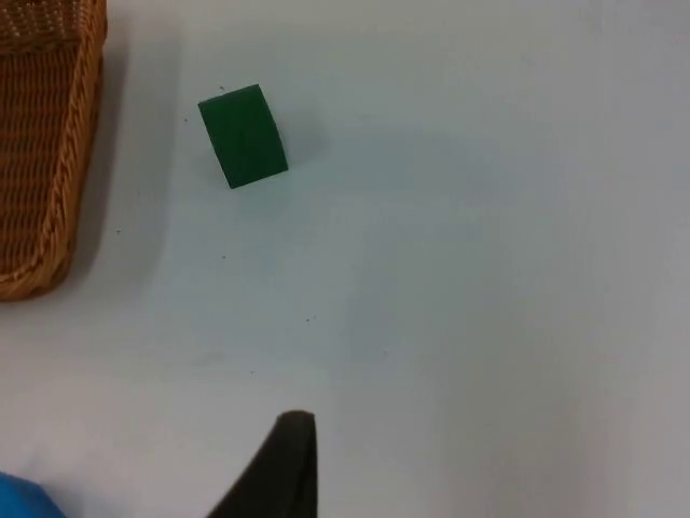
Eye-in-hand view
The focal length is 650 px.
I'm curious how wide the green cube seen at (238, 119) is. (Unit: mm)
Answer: 47 mm.
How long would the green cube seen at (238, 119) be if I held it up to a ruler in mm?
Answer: 67 mm.
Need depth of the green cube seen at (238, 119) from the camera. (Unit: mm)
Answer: 483 mm.
